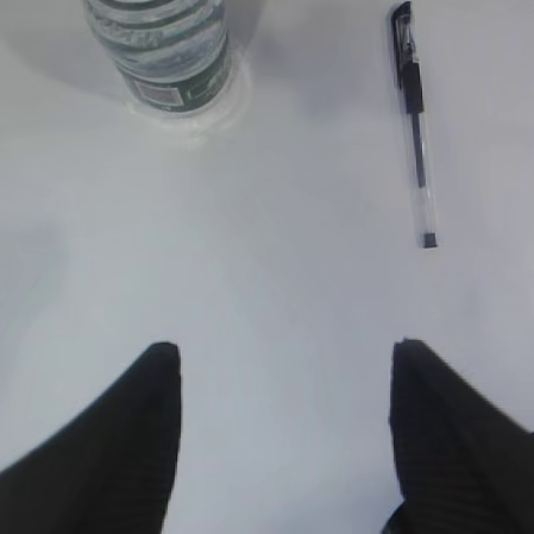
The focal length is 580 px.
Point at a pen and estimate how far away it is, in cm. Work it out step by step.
Pixel: (406, 52)
Edges: (399, 6), (431, 248)
Size in the image = sqrt((431 - 399)^2 + (248 - 6)^2) = 244 px
Physical size ≈ 14.7 cm
Distance = focal length * physical size / size in the image = 580 * 14.7 / 244 = 34.9 cm
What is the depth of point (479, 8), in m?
0.36
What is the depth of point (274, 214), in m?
0.35
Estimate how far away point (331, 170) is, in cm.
35.1
